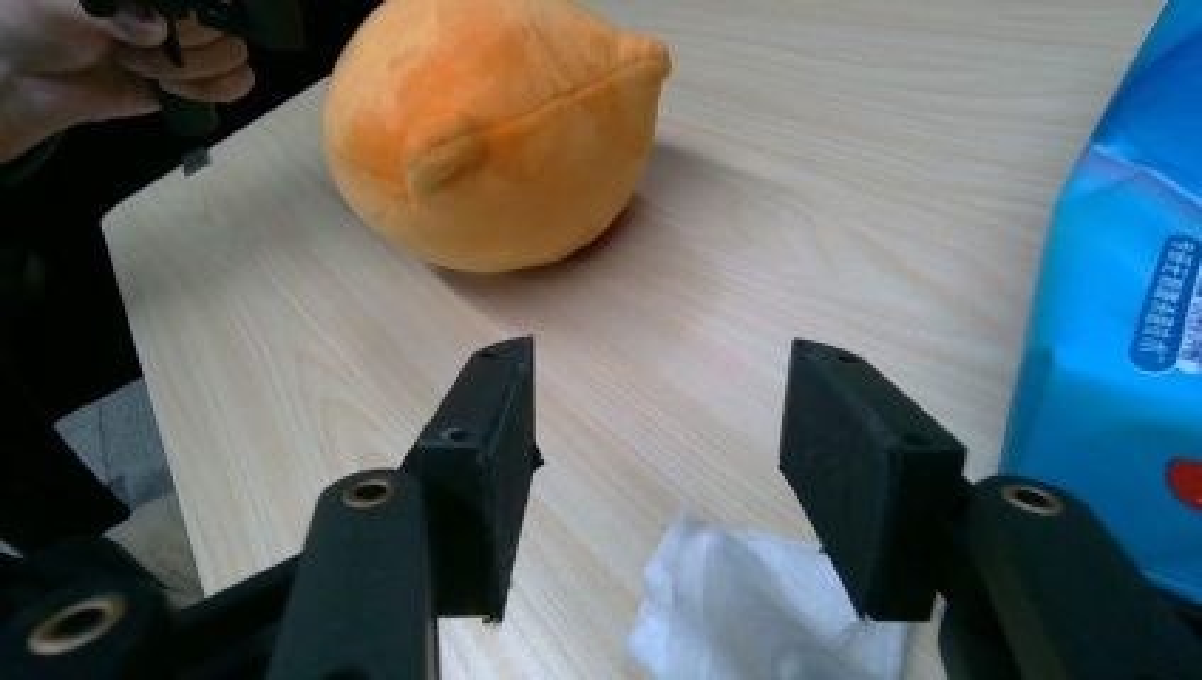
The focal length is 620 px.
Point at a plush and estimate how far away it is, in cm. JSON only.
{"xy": [489, 114], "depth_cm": 20.0}
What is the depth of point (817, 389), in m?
0.090
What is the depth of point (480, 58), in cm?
20.2
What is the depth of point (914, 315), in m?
0.198
